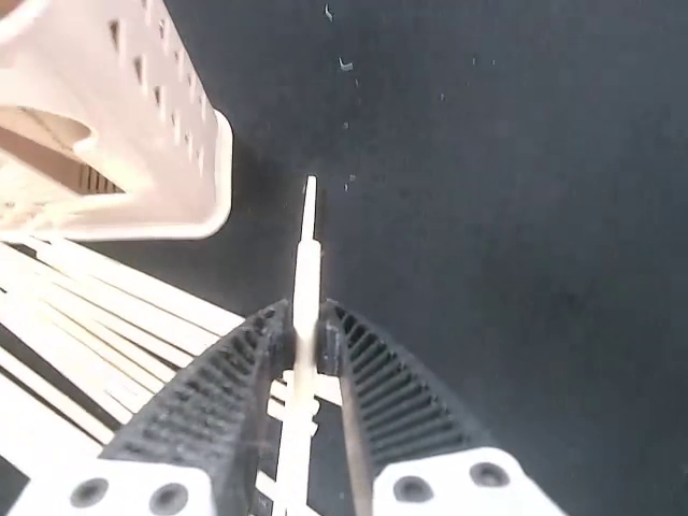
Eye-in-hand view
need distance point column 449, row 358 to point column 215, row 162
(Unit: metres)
0.153
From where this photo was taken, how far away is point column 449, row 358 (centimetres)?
23.6
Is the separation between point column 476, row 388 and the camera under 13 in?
yes
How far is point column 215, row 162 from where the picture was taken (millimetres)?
250
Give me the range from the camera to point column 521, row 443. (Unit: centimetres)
22.7
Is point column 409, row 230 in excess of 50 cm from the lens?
no
